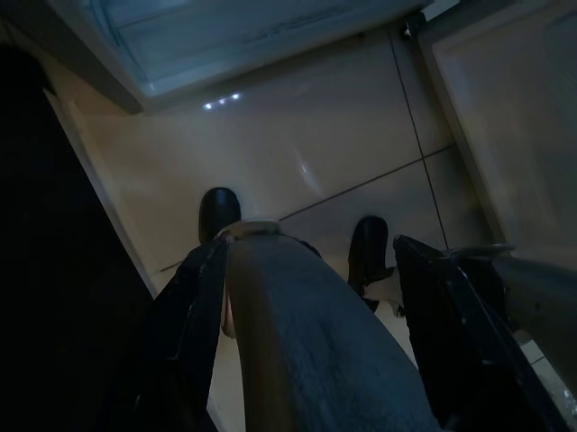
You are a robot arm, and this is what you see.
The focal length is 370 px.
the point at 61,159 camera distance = 54 cm.
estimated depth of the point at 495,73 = 50 cm.
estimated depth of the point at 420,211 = 70 cm.
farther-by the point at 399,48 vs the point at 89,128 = 11 cm.
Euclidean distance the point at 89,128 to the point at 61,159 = 6 cm.
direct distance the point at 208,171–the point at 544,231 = 54 cm.
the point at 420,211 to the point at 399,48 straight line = 30 cm.
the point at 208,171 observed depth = 61 cm.
